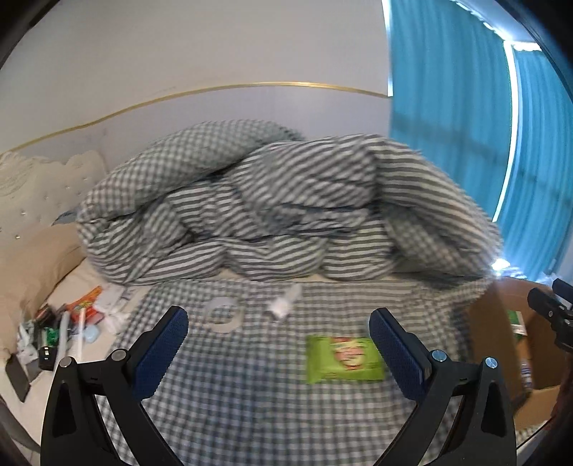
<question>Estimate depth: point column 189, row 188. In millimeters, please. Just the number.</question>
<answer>494</answer>
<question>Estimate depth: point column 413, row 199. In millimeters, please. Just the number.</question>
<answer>379</answer>
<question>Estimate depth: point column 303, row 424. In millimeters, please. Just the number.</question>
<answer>254</answer>
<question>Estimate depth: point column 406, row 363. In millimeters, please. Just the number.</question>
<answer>69</answer>
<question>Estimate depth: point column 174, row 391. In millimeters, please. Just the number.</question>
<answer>292</answer>
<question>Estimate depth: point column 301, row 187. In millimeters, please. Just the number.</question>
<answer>438</answer>
